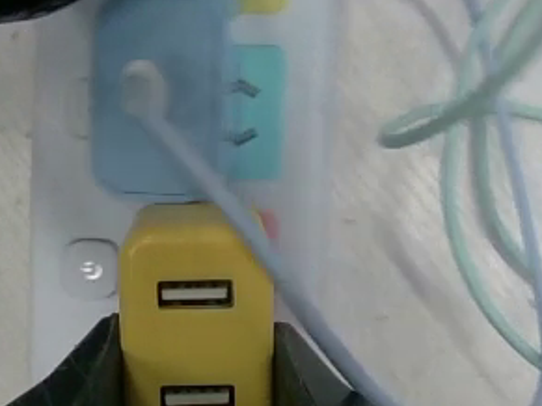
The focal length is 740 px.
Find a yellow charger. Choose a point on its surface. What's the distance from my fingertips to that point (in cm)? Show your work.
Where the fingertips would meet: at (199, 338), depth ≈ 14.9 cm
Yellow charger: at (198, 295), depth ≈ 12.6 cm
Ahead = object depth − fingertip depth = 12.6 − 14.9 = -2.3 cm
Right of the fingertips ≈ 0.0 cm
Down from the fingertips ≈ -1.0 cm
Straight-line distance = √(ahead² + right² + down²) = √((-2.3)² + 0.0² + (-1.0)²) = 2.5 cm
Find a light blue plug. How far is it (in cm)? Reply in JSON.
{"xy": [177, 28], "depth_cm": 14.1}
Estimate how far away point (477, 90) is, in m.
0.21
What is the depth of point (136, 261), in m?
0.13
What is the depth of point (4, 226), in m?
0.23
